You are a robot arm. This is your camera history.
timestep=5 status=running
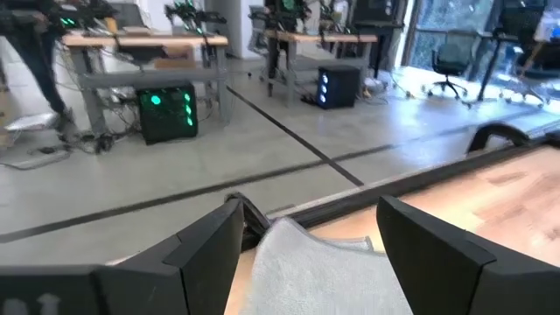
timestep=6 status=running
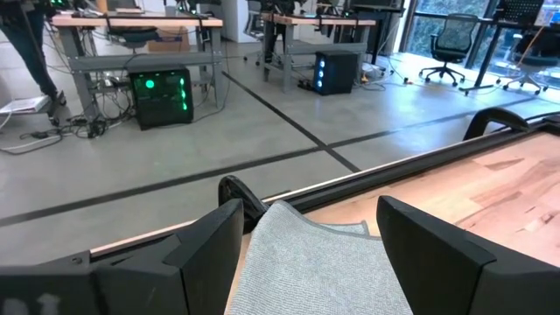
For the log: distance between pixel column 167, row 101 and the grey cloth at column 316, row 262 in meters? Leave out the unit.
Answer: 2.43
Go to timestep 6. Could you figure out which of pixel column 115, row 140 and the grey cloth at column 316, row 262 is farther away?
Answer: pixel column 115, row 140
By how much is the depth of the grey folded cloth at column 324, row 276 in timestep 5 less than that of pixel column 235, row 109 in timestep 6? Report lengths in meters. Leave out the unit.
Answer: 2.58
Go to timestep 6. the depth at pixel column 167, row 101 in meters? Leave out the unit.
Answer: 2.40
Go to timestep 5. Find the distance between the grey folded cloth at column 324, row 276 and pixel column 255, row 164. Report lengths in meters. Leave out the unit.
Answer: 1.93
